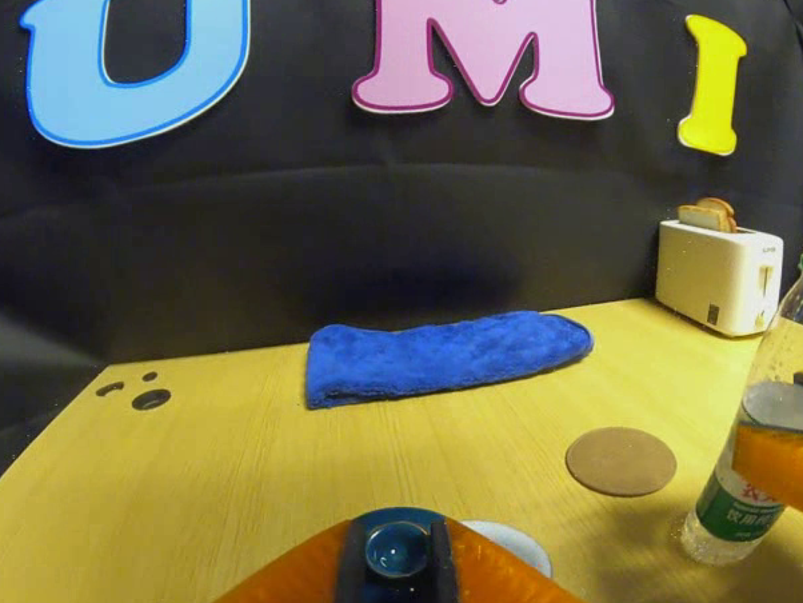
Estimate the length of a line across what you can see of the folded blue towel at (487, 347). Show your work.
Real size ≈ 33.5 cm
Opposite edges: (306, 369), (591, 335)
Apparent size = √((591 - 306)² + (369 - 335)²) = 287 px
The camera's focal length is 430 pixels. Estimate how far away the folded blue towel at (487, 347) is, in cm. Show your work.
Distance = focal length · real size / apparent size = 430 · 33.5 / 287 = 50.2 cm
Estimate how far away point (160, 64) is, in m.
0.331
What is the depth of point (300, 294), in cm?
53.7
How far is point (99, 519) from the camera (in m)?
0.271
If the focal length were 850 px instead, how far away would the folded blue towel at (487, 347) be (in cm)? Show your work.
Distance = focal length · real size / apparent size = 850 · 33.5 / 287 = 99.2 cm
